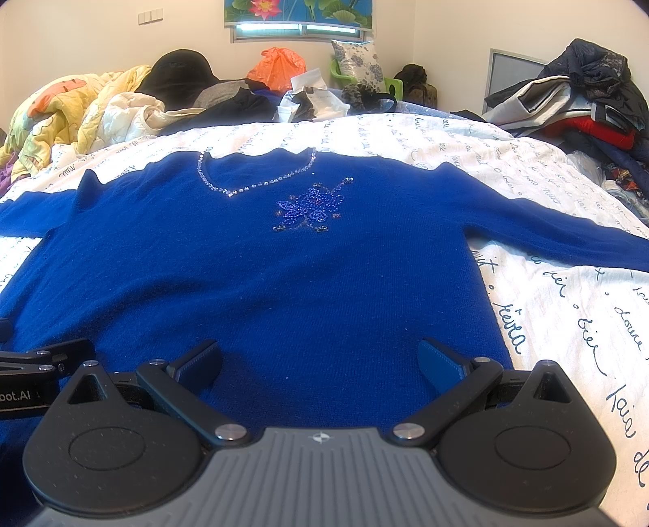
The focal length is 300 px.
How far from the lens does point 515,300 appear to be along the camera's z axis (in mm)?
176

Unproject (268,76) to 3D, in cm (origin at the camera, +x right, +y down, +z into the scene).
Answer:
(-24.5, -91.4, 121.4)

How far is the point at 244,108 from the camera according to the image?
67.6 centimetres

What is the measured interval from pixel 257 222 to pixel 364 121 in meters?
0.475

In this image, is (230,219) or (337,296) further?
(230,219)

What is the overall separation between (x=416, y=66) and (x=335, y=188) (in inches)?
106.34

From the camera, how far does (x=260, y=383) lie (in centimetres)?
13.0

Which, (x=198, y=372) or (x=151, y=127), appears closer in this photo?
(x=198, y=372)

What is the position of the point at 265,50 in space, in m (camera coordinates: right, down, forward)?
(-0.292, -1.161, 1.284)

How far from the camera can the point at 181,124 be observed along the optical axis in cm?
64.8

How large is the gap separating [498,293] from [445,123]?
1.876ft

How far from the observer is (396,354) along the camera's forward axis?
0.465 feet

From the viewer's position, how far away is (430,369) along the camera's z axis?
0.121 meters

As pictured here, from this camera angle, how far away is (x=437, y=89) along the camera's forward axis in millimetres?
2206

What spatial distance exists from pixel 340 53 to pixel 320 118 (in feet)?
5.738

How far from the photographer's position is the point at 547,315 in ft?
0.539

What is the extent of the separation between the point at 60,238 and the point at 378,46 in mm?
2770

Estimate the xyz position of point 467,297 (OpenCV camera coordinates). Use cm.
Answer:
(8.9, 1.7, 16.8)

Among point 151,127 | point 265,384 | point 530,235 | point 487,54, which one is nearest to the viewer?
point 265,384

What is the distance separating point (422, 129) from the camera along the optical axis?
0.582 meters

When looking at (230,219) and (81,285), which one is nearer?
(81,285)

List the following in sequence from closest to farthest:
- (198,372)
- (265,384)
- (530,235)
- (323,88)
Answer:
(198,372) → (265,384) → (530,235) → (323,88)

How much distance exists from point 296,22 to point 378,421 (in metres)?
2.507
